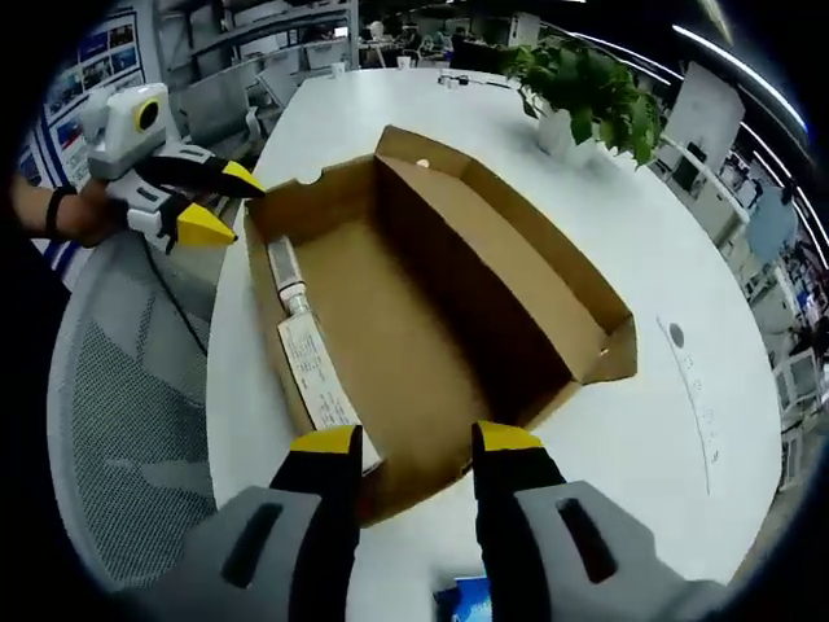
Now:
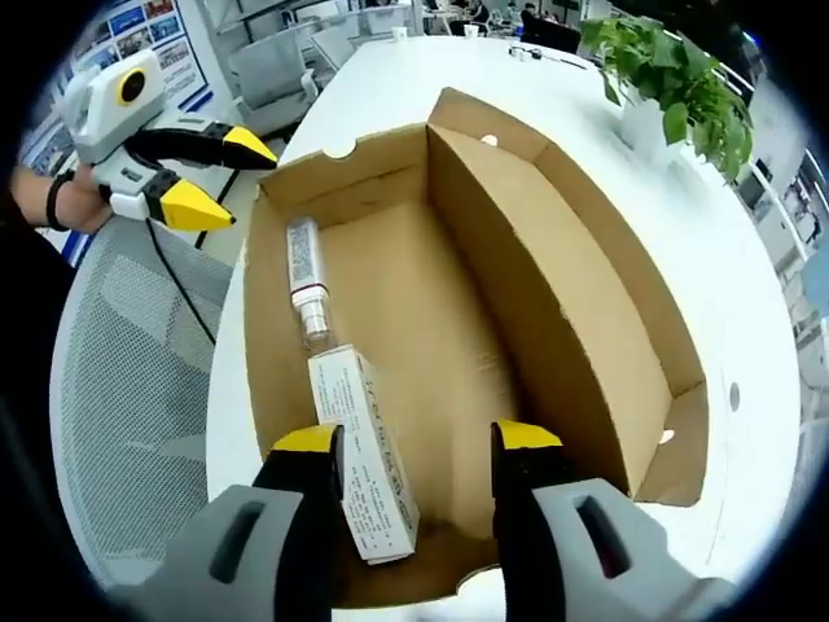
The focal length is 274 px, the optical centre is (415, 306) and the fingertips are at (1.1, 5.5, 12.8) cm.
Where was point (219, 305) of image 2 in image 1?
[206, 319]
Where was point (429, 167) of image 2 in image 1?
[378, 189]
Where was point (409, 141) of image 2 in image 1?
[362, 169]
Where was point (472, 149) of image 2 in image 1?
[411, 172]
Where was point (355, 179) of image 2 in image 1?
[321, 201]
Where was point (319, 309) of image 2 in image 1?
[304, 300]
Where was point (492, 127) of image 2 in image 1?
[425, 153]
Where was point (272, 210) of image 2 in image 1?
[257, 230]
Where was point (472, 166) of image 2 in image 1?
[414, 185]
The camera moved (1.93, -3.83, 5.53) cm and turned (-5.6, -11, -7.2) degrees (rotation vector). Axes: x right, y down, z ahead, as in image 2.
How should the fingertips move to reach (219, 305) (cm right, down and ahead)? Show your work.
In image 1: (206, 319)
Lens distortion: too large to triangulate
Estimated depth: about 25.2 cm
Right of the camera: about -22.2 cm
Down from the camera: about -0.2 cm
From the fingertips = (right, down, depth) - fingertips = (-22.2, -0.2, 25.2) - (1.1, 5.5, 12.8) = (-23.3, -5.7, 12.4) cm
Between the fingers? no
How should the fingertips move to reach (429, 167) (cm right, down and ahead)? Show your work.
In image 1: (378, 189)
Lens distortion: too large to triangulate
Estimated depth: about 23.3 cm
Right of the camera: about 1.3 cm
Down from the camera: about -13.0 cm
From the fingertips = (right, down, depth) - fingertips = (1.3, -13.0, 23.3) - (1.1, 5.5, 12.8) = (0.2, -18.5, 10.5) cm
Between the fingers? no
